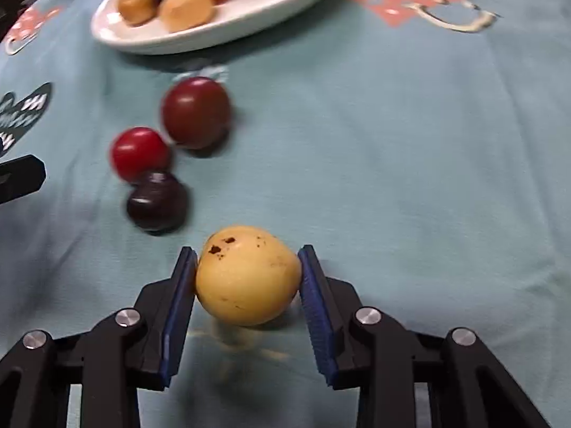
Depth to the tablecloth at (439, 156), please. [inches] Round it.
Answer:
Around 6in.
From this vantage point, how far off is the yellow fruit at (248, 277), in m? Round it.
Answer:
The depth is 0.09m.
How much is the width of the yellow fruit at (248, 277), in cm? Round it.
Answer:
I'd put it at 3cm.
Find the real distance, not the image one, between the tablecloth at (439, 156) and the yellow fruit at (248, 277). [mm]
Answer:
About 112mm, straight-line.
